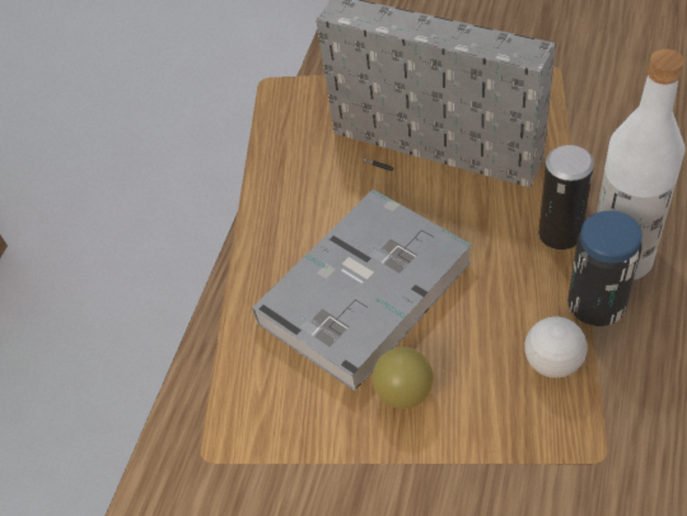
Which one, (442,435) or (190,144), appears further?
(190,144)

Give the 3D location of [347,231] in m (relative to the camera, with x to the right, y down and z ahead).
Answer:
(0.006, -0.033, 1.116)

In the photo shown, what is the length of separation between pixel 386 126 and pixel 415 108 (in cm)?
6.4

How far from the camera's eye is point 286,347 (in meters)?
1.06

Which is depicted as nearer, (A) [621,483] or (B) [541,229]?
(A) [621,483]

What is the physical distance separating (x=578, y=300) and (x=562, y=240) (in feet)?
0.33

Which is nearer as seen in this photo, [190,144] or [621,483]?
[621,483]

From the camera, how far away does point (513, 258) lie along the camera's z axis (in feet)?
3.63

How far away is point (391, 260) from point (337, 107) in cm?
25.6

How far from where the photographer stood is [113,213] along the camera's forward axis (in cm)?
228.3

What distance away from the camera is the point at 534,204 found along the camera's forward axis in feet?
3.79

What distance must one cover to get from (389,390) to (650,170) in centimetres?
35.0

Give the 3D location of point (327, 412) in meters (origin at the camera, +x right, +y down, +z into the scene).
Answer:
(-0.018, 0.171, 1.007)

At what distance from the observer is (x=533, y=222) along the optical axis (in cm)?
113.8

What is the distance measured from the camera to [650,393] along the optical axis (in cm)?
97.8

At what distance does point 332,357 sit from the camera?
3.308 ft

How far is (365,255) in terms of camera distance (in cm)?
109.0
